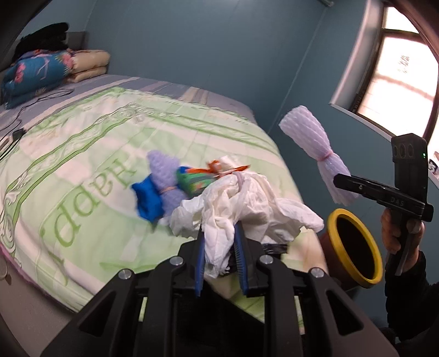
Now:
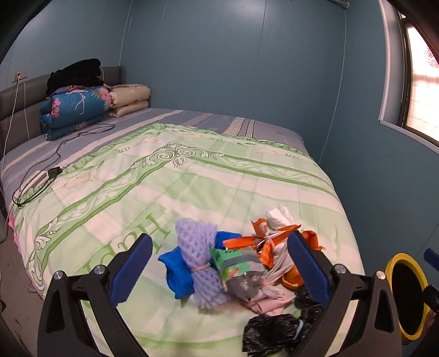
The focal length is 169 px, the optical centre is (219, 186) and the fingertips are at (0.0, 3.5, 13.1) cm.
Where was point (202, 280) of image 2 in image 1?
[172, 198]
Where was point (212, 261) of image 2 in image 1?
[179, 184]
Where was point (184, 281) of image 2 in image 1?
[155, 202]
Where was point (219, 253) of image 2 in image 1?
[185, 175]
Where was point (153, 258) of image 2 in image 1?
[123, 193]
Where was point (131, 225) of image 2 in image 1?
[99, 168]
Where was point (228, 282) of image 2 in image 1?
[195, 192]
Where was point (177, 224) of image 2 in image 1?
[150, 153]
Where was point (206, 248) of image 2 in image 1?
[174, 174]
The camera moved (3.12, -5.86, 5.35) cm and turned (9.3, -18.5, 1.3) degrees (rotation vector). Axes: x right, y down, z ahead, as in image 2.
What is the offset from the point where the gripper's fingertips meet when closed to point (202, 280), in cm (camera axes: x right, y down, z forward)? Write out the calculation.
In image 1: (172, 198)
Lens distortion: too large to triangulate
Depth: about 18.4 cm
Right of the camera: about -2.1 cm
Down from the camera: about 11.5 cm
From the fingertips = (right, down, depth) - fingertips = (-2.1, 11.5, 18.4) - (0.0, 3.5, 13.1) = (-2.1, 8.0, 5.3) cm
Would the fingertips close on that exact spot? no
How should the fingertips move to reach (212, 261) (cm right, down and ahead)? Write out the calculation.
In image 1: (179, 184)
Lens distortion: too large to triangulate
Depth: about 20.6 cm
Right of the camera: about -0.9 cm
Down from the camera: about 9.7 cm
From the fingertips = (right, down, depth) - fingertips = (-0.9, 9.7, 20.6) - (0.0, 3.5, 13.1) = (-0.9, 6.2, 7.5) cm
Would the fingertips close on that exact spot? no
